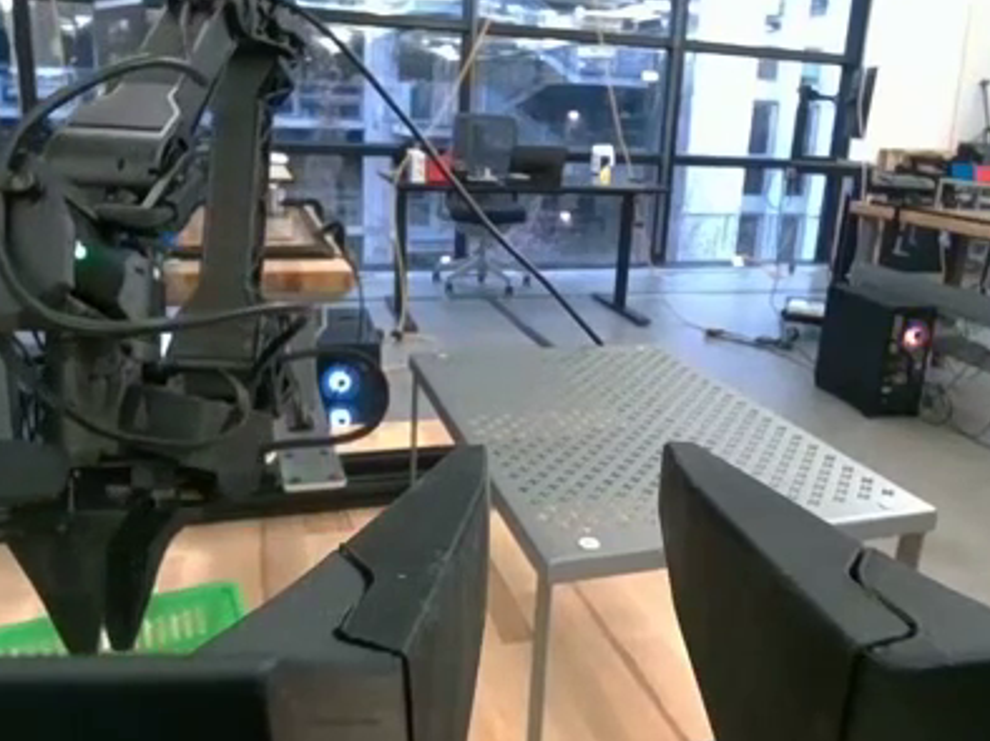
Figure out whether the green tray at (194, 611) lies left or right of the hand. Answer: left
What forward advance puts the fingertips level with the green tray at (194, 611)? Answer: about 28.2 cm
The grey perforated rack at (574, 415): how far in front of the fingers, along the direction the hand points? Answer: about 38.6 cm
